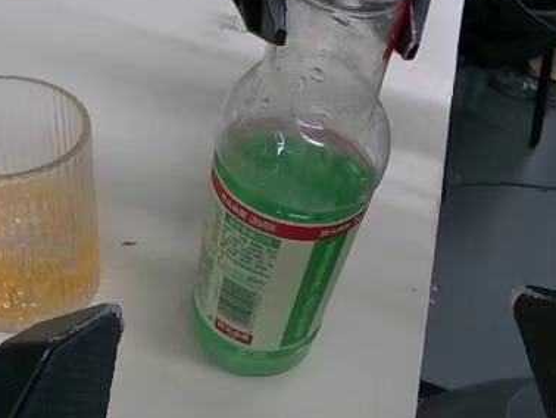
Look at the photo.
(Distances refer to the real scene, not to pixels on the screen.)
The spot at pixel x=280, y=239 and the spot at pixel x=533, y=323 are 11.7 centimeters apart.
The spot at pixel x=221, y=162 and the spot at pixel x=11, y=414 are 14.6 centimeters apart.
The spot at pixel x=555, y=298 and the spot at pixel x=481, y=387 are 41.7 centimeters apart.
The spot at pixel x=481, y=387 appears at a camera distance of 46.3 centimeters.
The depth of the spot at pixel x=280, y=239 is 20.1 centimeters.
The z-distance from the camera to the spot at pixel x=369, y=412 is 25.6 centimeters.
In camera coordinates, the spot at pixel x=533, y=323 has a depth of 9.1 centimeters.
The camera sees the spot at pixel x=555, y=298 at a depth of 8.7 centimeters.
